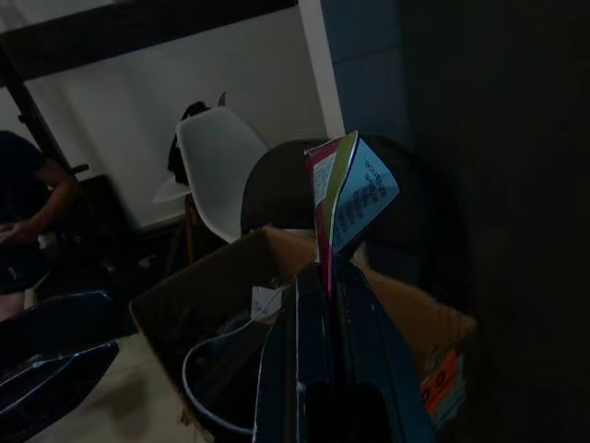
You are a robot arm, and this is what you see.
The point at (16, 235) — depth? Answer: 1.240 metres
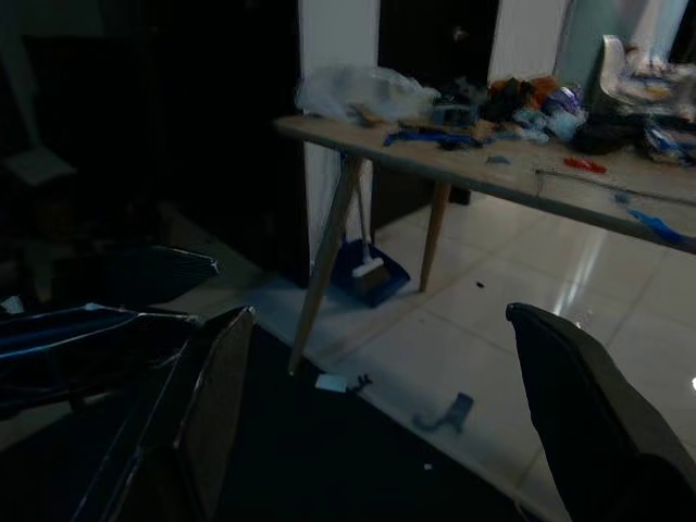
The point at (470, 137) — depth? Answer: 0.786 metres
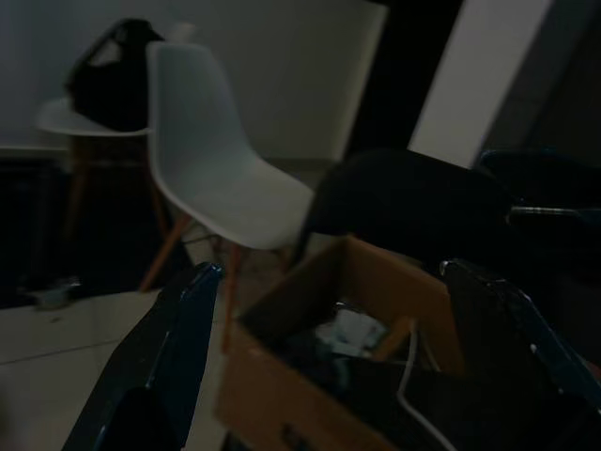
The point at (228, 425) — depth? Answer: 0.522 metres
